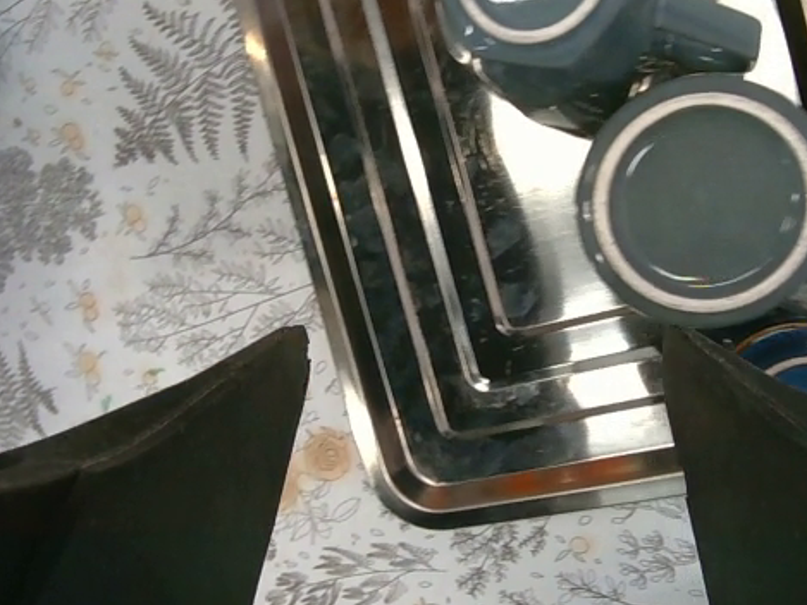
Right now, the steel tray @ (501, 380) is 18.7 centimeters from the gripper tips.
